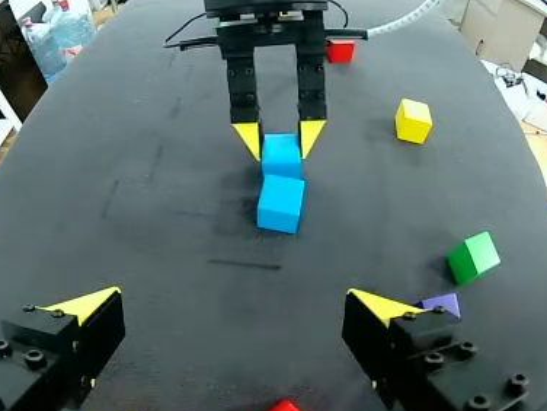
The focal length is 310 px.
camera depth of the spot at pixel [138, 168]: 26.1 centimeters
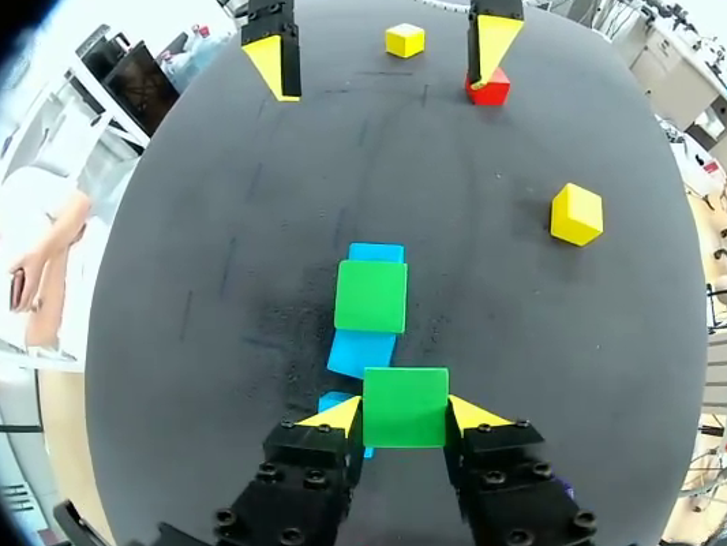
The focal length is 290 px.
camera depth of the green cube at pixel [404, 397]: 9.4 centimeters
